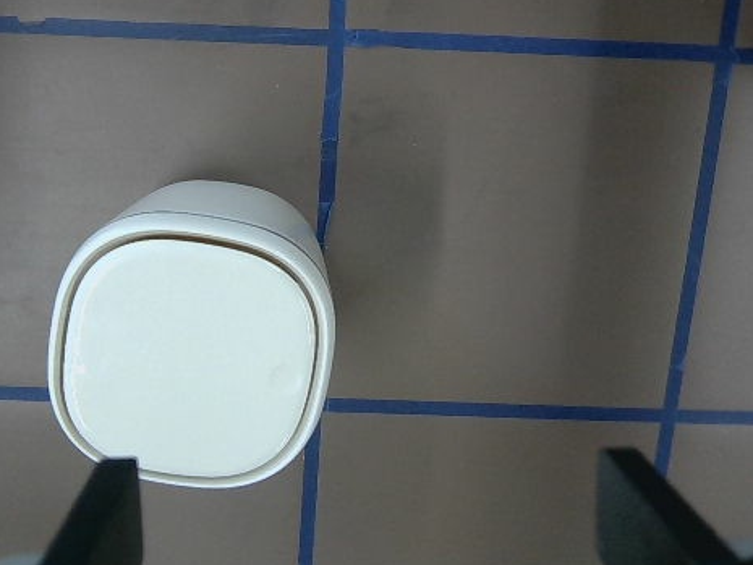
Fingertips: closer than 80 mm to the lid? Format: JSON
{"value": false}

